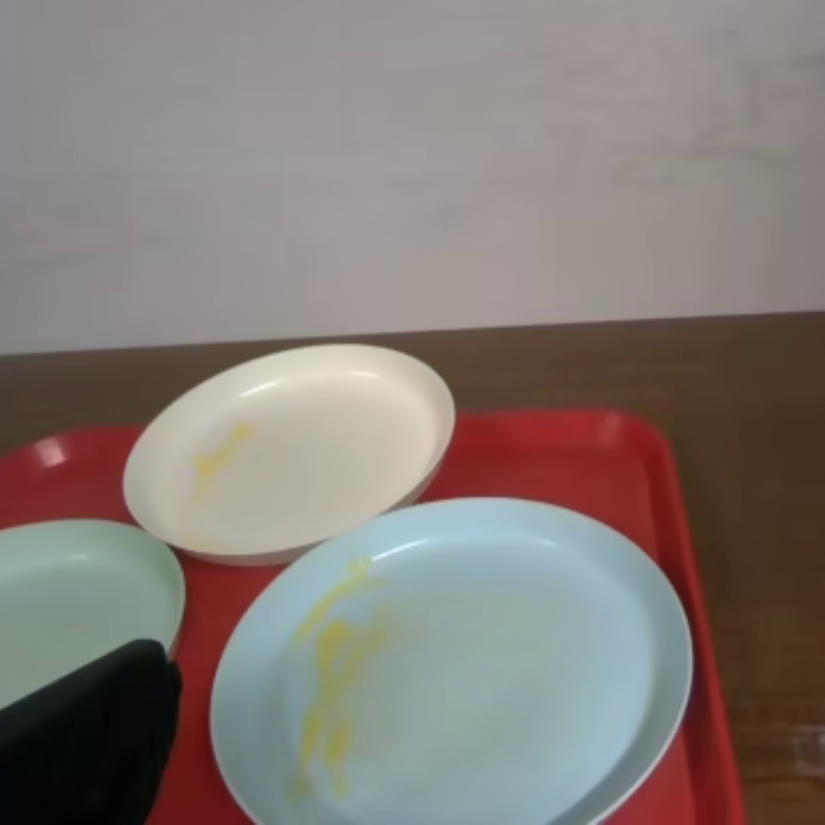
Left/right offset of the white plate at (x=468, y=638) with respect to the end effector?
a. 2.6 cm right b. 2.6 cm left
b. 2.6 cm left

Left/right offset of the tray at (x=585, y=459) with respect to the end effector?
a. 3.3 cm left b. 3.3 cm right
b. 3.3 cm right

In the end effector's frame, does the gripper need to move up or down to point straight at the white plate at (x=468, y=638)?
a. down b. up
a. down

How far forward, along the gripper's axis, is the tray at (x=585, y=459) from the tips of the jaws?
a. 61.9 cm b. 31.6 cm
b. 31.6 cm

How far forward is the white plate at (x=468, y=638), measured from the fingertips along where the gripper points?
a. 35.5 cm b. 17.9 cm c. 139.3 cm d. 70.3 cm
b. 17.9 cm

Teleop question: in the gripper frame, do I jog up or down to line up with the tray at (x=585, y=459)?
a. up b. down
b. down

